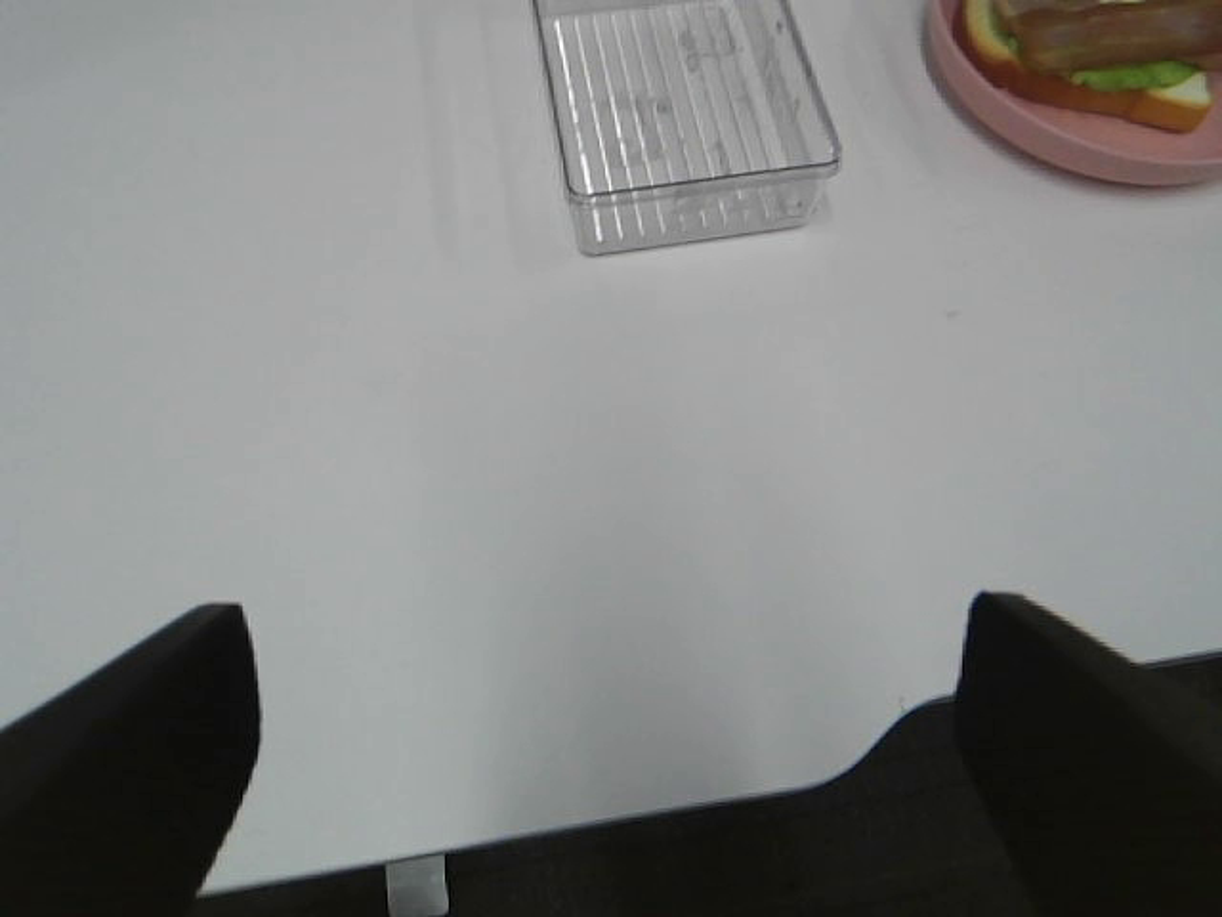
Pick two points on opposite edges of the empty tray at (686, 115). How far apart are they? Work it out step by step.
Physical span ≈ 14.1 cm
Opposite edges: (558, 129), (819, 93)
Span in the image = sqrt((819 - 558)^2 + (129 - 93)^2) = 263 px
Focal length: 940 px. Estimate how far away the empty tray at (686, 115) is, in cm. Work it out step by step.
Distance = focal length * physical span / span in the image = 940 * 14.1 / 263 = 50.4 cm
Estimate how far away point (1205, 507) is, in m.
0.42
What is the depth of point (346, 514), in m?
0.41
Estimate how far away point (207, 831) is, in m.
0.11
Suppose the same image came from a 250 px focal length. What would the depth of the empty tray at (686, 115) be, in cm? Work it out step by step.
Distance = focal length * physical span / span in the image = 250 * 14.1 / 263 = 13.4 cm
